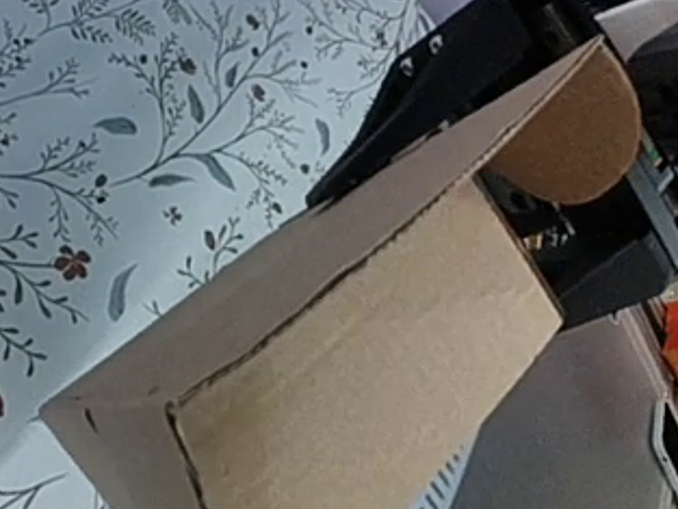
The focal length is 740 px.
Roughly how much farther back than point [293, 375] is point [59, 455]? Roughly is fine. 0.15m
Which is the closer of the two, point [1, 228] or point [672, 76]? point [672, 76]
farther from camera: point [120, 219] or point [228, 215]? point [228, 215]
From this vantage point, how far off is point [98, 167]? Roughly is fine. 0.35m
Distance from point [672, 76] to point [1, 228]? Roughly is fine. 0.27m
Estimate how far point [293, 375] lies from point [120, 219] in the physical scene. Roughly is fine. 0.23m
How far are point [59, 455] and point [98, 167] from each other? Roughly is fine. 0.14m
